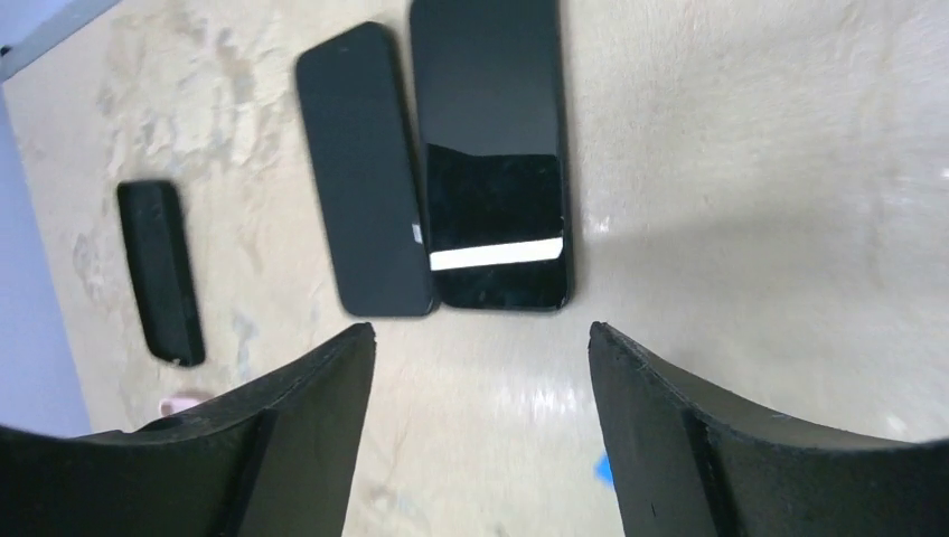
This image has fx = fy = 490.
**Question:** Need the left-right offset of the phone at (x=486, y=41) wrt the fingertips. Use cm.
**Answer:** Right: 0.3 centimetres

**Question:** Determine if the end effector, advanced 9.2 centimetres along its pointing direction, would still be short of the phone at (x=486, y=41).
A. Yes
B. No
**Answer:** A.

